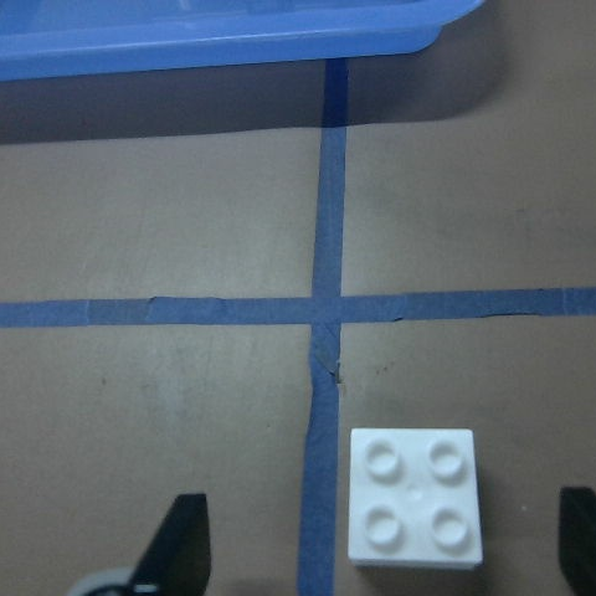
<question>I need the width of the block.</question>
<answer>0.031m</answer>
